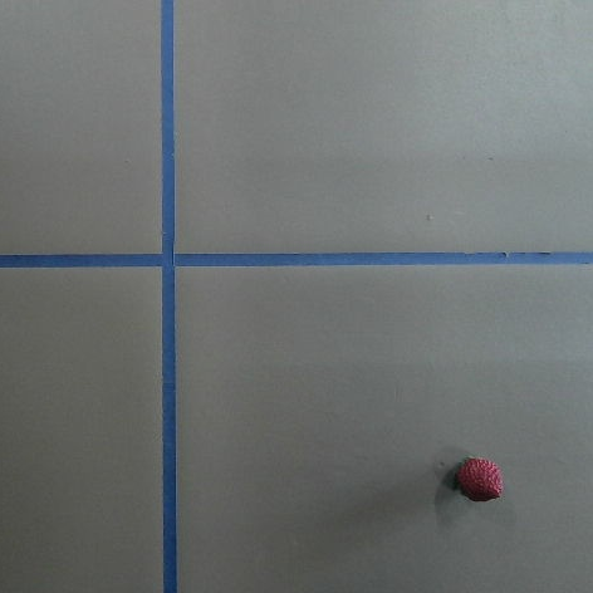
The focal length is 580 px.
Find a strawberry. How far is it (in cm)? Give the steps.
Location: (480, 483)
Edges: (479, 459), (479, 500)
Size in the image = 500 - 459 = 41 px
Real size ≈ 2.9 cm
Depth = focal length × real size / size in the image = 580 × 2.9 / 41 = 41.0 cm
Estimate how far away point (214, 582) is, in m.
0.43
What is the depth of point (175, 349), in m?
0.45
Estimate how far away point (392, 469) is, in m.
0.44
